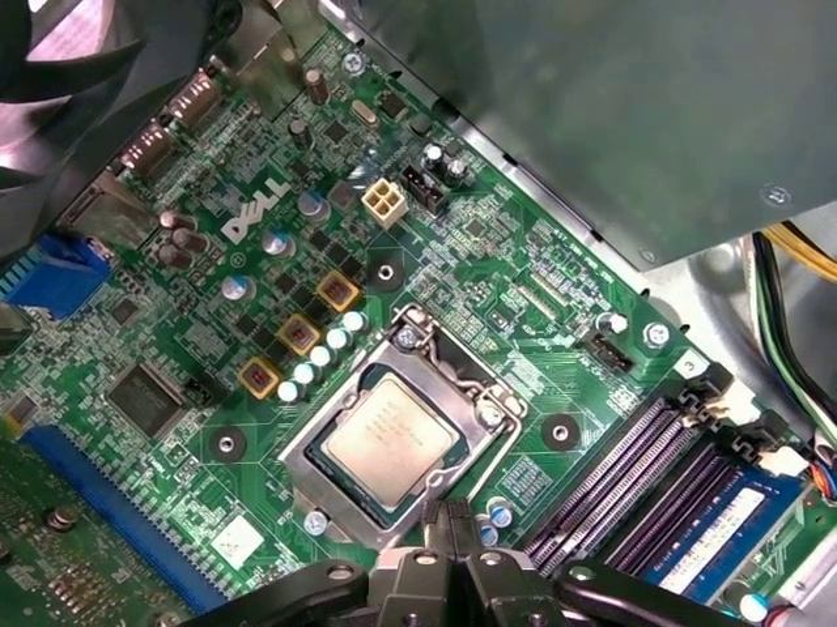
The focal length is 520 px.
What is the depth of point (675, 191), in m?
0.123
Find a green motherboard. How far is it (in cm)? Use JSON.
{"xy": [504, 280], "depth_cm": 16.8}
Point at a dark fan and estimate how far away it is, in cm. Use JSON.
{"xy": [97, 98], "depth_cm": 11.6}
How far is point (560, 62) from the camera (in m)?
0.116
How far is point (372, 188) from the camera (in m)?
0.159
